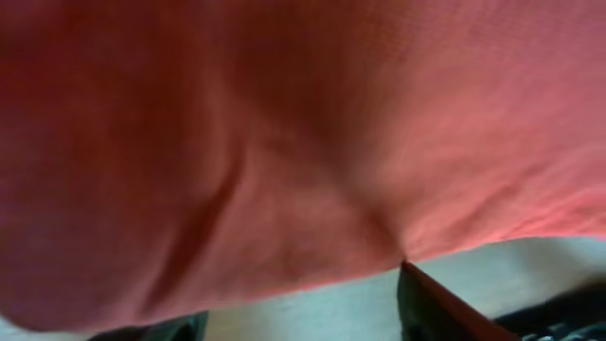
What tool-frame translation puts the tip on the fabric at x=263, y=143? Reply in plain English. Answer: Estimate: 0.3 inches to the left, 1.8 inches up and 0.1 inches back.
